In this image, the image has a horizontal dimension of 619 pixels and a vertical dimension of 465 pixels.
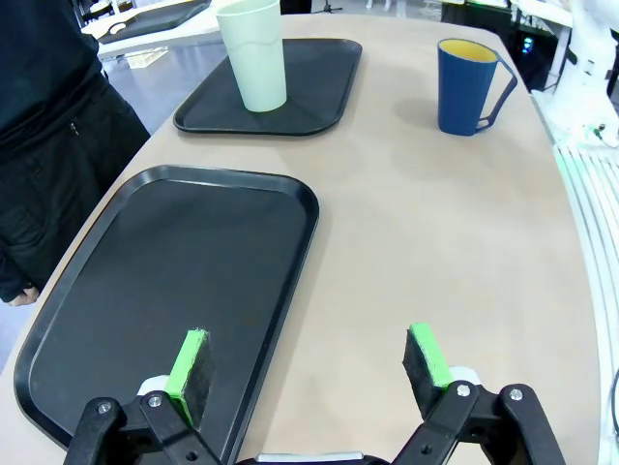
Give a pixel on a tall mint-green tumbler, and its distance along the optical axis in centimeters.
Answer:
(252, 54), 41.9 centimeters

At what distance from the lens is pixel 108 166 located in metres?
0.496

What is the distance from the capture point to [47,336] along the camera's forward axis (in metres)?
0.293

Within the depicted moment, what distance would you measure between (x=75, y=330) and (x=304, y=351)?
0.237 metres

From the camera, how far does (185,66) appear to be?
2.862 metres

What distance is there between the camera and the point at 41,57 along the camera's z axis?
333 millimetres

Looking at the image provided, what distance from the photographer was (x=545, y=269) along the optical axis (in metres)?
0.299

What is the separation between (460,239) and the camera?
33.2 centimetres

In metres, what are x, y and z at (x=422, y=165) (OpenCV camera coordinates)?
(0.137, -0.089, 0.402)

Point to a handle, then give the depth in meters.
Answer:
(501, 101), 0.390 meters

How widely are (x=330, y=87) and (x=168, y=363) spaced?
459mm

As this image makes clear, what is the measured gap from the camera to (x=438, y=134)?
43.8cm

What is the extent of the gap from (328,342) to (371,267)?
0.083 metres

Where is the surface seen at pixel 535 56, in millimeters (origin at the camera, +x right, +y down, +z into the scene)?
(1605, -1291, 1868)

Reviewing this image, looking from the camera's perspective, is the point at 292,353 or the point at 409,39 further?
the point at 409,39

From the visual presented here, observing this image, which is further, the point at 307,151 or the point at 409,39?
the point at 409,39

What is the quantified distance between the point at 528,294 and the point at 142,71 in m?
3.715

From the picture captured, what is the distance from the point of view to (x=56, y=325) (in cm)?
30.1

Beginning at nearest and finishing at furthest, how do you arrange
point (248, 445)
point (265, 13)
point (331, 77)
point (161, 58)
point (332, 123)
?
point (248, 445), point (265, 13), point (332, 123), point (331, 77), point (161, 58)
